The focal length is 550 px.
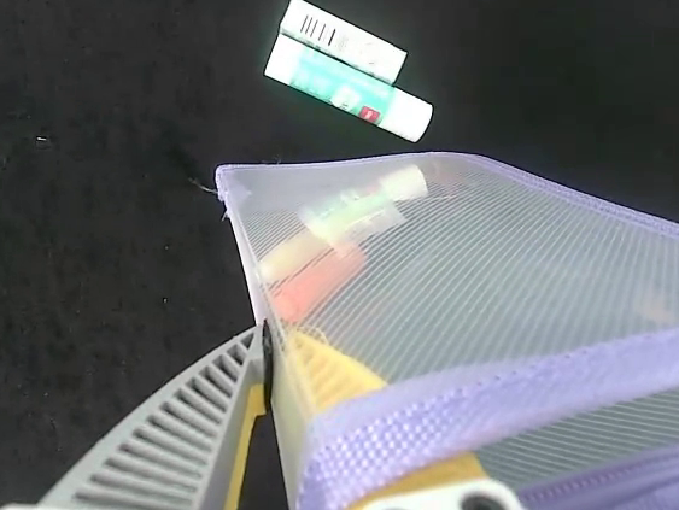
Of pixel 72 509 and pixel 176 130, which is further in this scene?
pixel 176 130

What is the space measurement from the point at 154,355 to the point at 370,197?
5.26 inches

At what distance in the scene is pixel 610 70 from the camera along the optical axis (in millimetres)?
298

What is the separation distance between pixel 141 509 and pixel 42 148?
225 millimetres

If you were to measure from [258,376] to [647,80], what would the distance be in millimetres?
285

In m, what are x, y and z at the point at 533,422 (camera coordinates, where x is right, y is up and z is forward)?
(0.034, -0.030, 0.098)

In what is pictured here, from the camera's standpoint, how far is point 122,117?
0.259 metres

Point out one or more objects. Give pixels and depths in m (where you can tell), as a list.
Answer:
- teal-and-white glue stick [351,88]: 0.287 m
- black table [81,151]: 0.257 m
- purple mesh pouch [502,283]

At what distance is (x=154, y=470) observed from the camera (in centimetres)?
8.5

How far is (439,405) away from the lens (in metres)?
0.091

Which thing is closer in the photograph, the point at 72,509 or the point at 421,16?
the point at 72,509

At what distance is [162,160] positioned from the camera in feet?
0.867

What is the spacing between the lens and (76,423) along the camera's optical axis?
273 millimetres

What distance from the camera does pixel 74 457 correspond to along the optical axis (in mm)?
275

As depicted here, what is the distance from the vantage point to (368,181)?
11.00 inches

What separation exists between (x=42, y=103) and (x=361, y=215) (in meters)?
0.157

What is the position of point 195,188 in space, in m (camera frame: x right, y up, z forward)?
(-0.071, 0.033, 0.270)

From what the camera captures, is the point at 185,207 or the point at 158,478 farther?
the point at 185,207
